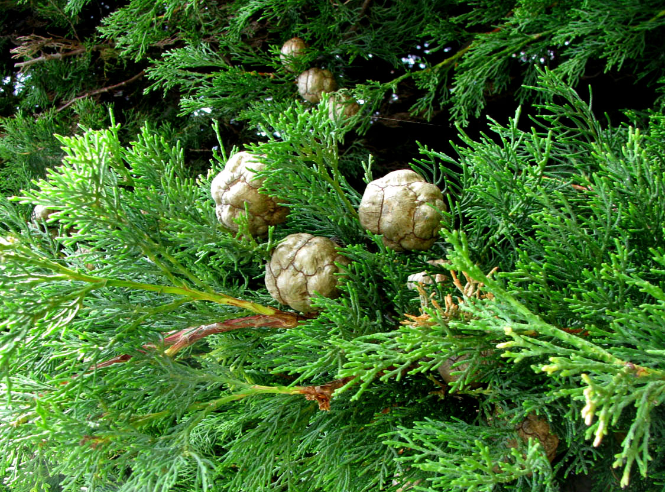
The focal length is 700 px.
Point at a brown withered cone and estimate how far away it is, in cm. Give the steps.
Pixel: (402, 210)
Endpoints: (365, 188), (438, 230)
Apparent size = sqrt((438 - 365)^2 + (230 - 188)^2) = 84 px
True size ≈ 3.1 cm
Distance = focal length * true size / apparent size = 700 * 3.1 / 84 = 25.8 cm
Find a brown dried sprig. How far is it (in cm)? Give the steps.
Pixel: (448, 301)
Endpoints: (401, 323), (498, 269)
Apparent size = sqrt((498 - 401)^2 + (323 - 269)^2) = 111 px
True size ≈ 3.6 cm
Distance = focal length * true size / apparent size = 700 * 3.6 / 111 = 22.7 cm
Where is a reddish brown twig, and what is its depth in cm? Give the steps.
Pixel: (212, 329)
Endpoints: (88, 371), (304, 317)
Apparent size = sqrt((304 - 88)^2 + (371 - 317)^2) = 223 px
True size ≈ 8.6 cm
Distance = focal length * true size / apparent size = 700 * 8.6 / 223 = 27.0 cm
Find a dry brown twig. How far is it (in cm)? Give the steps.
Pixel: (47, 44)
Endpoints: (10, 52), (107, 45)
Apparent size = sqrt((107 - 10)^2 + (52 - 45)^2) = 97 px
True size ≈ 7.8 cm
Distance = focal length * true size / apparent size = 700 * 7.8 / 97 = 56.3 cm
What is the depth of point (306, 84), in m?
0.430
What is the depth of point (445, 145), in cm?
48.3
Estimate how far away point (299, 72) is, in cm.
43.6
